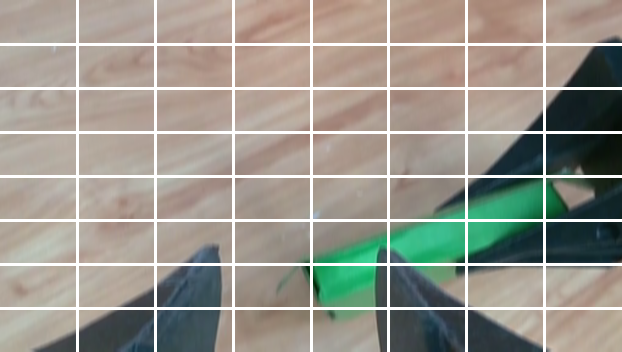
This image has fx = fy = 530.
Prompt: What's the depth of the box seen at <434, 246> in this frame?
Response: 24.9 cm

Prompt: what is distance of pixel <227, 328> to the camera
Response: 31.7 cm

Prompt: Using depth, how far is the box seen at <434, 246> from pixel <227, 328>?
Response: 14.2 cm

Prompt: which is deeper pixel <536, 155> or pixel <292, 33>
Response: Pixel <292, 33>

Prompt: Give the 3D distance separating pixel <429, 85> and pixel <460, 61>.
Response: 4.1 cm

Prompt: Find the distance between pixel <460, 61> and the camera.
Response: 44.6 cm

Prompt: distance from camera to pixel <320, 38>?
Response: 42.4 cm

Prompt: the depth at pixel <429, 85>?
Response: 42.9 cm

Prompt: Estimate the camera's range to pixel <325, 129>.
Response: 39.0 cm

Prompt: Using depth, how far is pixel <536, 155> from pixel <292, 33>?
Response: 24.1 cm

